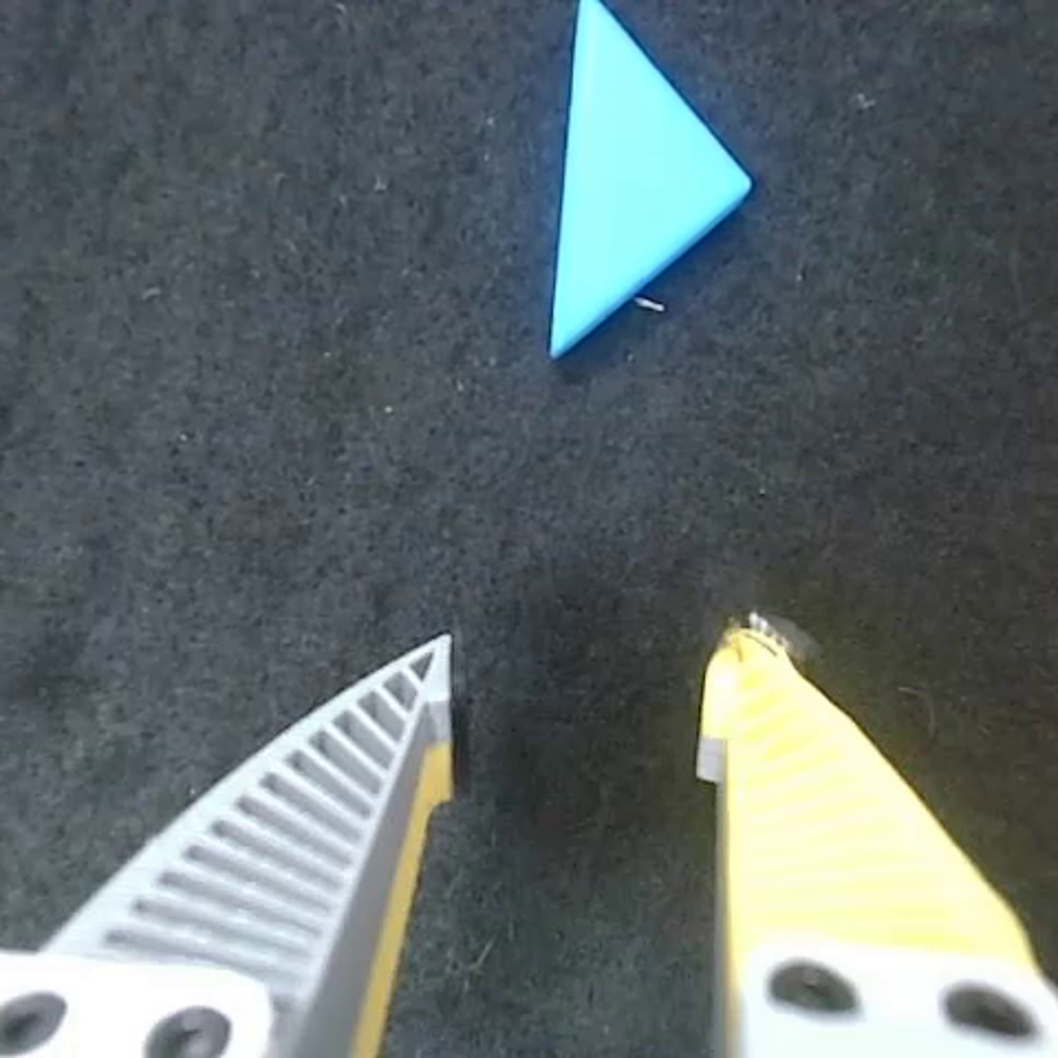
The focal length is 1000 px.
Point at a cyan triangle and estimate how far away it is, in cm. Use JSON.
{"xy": [638, 179], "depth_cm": 13.6}
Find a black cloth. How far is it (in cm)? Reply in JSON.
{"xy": [100, 331], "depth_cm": 14.5}
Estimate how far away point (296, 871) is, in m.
0.091
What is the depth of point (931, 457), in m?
0.141
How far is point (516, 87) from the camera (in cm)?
14.3
